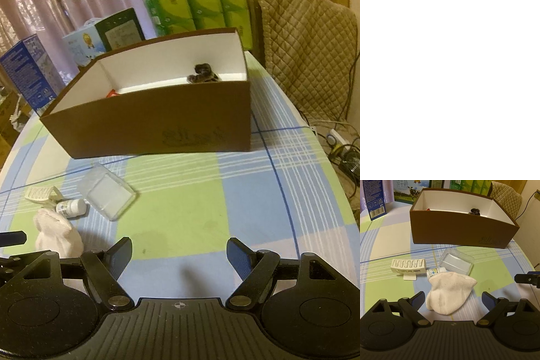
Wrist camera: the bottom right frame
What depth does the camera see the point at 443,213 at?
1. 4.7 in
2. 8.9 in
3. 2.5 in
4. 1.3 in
2. 8.9 in
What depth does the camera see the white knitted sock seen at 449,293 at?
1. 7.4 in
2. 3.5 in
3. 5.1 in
1. 7.4 in
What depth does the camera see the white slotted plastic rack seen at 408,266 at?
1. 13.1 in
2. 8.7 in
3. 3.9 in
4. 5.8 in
2. 8.7 in
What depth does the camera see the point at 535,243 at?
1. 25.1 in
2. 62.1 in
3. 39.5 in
1. 25.1 in
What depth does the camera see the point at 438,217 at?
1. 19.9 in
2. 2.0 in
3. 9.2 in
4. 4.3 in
3. 9.2 in
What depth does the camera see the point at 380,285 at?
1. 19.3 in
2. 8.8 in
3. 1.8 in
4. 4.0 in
2. 8.8 in
